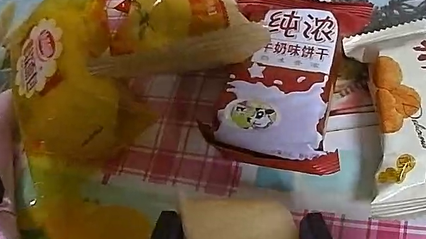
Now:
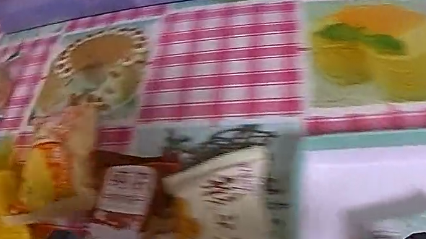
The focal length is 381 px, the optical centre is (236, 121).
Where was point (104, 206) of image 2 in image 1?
[261, 59]
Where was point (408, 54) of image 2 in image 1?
out of view
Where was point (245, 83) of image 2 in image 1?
out of view
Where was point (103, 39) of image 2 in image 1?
out of view
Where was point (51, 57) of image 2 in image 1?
out of view
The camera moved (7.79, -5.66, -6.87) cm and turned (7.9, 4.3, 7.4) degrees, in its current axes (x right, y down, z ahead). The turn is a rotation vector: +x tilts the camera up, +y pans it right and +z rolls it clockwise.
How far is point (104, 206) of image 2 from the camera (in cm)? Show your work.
In image 1: (261, 59)
Lens distortion: too large to triangulate
Depth by eye ≈ 21.9 cm
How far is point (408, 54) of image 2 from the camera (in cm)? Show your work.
In image 1: out of view, so can't triangulate
Depth by eye ≈ 26.6 cm
